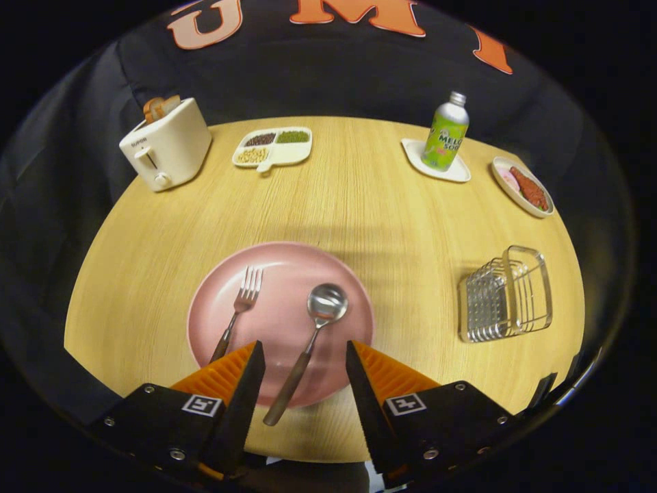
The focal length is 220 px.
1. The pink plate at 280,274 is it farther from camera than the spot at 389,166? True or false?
False
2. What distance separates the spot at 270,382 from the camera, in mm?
199 millimeters
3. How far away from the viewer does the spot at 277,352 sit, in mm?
223 millimeters
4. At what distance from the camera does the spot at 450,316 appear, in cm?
25 centimeters
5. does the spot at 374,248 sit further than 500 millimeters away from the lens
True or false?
False
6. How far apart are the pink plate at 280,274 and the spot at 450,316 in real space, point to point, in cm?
23 centimeters
